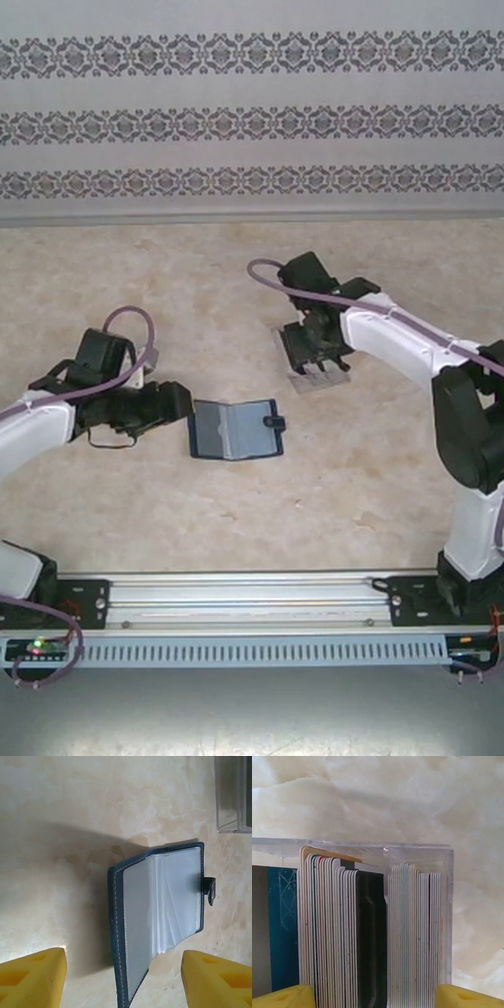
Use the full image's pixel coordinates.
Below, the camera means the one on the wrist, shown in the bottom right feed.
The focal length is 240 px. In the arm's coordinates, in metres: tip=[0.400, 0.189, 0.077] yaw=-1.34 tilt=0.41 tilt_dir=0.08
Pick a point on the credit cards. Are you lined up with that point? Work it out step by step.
Credit cards: pixel (341, 951)
Spot straight below the gripper: (373, 996)
Offset right in the picture ≈ -0.011 m
Offset up in the picture ≈ 0.018 m
Picture right, in the arm's axes = (cos(yaw), sin(yaw)) = (cos(-1.34), sin(-1.34)) = (0.229, -0.973)
Picture up, in the arm's axes = (-sin(yaw), cos(yaw)) = (0.973, 0.229)
Move = offset right × picture right + offset up × picture up = -0.011 × (0.229, -0.973) + 0.018 × (0.973, 0.229) = (0.015, 0.015) m
New position = tip + move = (0.400, 0.189) + (0.015, 0.015) = (0.415, 0.204) m
Distance to move = √(0.015² + 0.015²) = 0.021 m
Lined up (within 0.02 m)? 0.021 ≥ 0.02, so no
